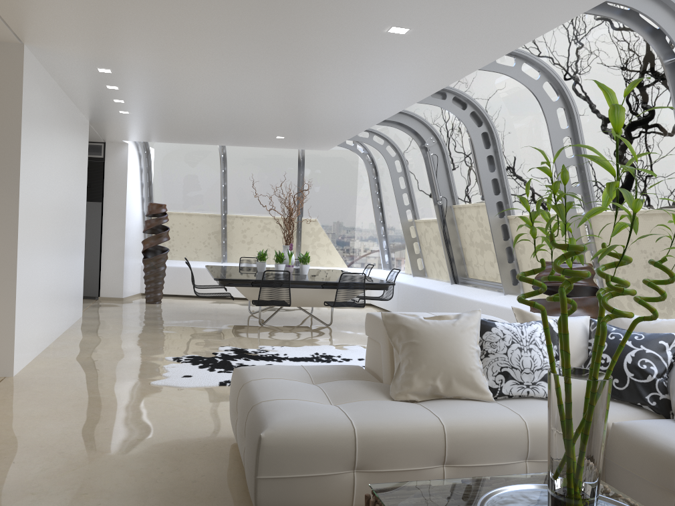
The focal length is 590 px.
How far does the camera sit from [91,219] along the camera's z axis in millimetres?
10906

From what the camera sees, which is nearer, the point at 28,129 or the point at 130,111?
the point at 28,129

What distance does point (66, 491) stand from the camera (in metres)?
3.01

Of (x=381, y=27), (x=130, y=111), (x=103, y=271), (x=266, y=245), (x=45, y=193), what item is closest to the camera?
(x=381, y=27)

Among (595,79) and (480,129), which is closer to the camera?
(595,79)

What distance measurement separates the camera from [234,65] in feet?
18.0

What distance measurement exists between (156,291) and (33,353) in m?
4.83

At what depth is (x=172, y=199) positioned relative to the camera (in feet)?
39.7

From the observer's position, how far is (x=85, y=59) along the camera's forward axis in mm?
5537

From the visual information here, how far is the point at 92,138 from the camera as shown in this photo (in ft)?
34.4

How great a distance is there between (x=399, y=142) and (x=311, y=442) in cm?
797

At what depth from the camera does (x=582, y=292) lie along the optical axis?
5.46m

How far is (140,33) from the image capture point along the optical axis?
15.5 ft

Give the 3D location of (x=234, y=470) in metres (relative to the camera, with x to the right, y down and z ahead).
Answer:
(-0.58, 1.24, 3.38)

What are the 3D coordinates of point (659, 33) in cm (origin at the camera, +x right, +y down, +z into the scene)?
(237, -162, 437)

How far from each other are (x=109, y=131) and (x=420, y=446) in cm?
841

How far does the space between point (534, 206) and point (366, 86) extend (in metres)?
2.53

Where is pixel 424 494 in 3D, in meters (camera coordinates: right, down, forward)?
(0.32, 0.89, 2.18)

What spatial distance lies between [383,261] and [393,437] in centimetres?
951

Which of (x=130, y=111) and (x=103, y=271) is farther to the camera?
(x=103, y=271)

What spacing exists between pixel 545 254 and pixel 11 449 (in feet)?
18.6

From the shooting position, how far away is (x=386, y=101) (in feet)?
21.8

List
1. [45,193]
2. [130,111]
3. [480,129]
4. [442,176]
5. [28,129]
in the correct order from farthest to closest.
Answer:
[442,176], [130,111], [480,129], [45,193], [28,129]
